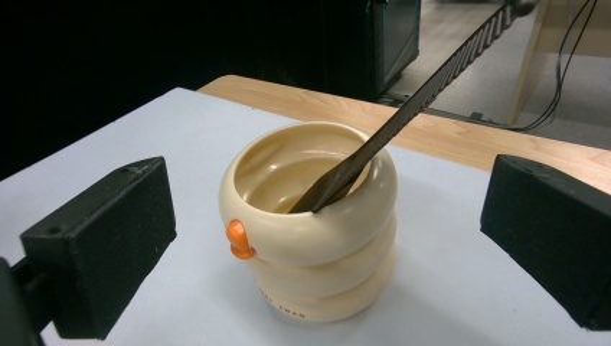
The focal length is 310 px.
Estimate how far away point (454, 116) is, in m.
1.532
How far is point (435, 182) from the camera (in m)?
0.283
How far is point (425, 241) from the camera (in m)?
0.239
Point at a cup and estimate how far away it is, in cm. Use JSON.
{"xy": [310, 231], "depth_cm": 14.5}
